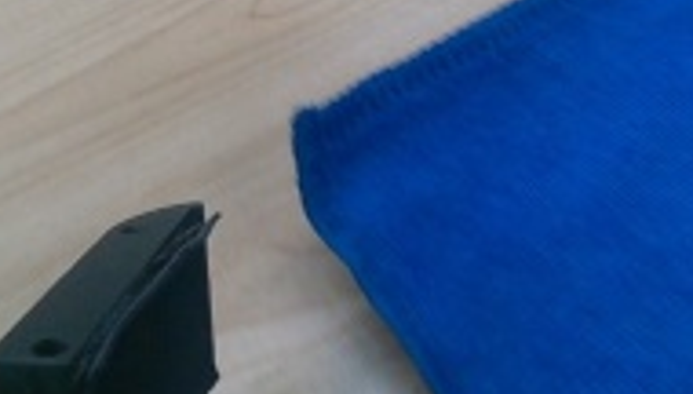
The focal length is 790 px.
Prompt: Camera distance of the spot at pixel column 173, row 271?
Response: 0.086 m.

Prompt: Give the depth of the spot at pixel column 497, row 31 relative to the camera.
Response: That's 0.163 m.

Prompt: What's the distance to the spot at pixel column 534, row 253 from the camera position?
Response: That's 0.139 m.

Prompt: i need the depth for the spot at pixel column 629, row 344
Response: 0.129 m.

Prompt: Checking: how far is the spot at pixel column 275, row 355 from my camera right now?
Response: I'd estimate 0.136 m.

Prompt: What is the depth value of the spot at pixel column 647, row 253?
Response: Depth: 0.137 m.

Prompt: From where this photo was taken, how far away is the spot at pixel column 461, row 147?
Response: Looks like 0.150 m.

